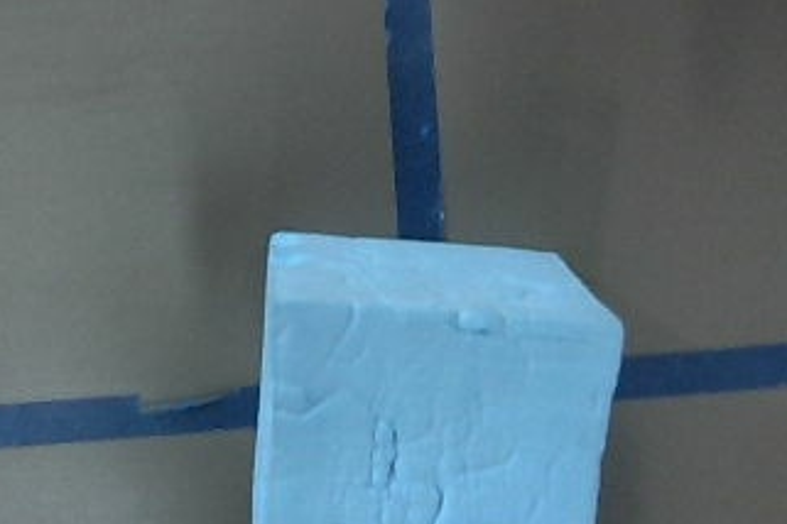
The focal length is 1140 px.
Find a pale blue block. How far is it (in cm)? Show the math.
Location: (437, 375)
Edges: (258, 434), (598, 458)
Apparent size = sqrt((598 - 258)^2 + (458 - 434)^2) = 341 px
True size ≈ 5.6 cm
Depth = focal length * true size / apparent size = 1140 * 5.6 / 341 = 18.7 cm
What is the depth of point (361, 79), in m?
0.24
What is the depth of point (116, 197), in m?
0.24
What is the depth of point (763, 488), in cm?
25.2
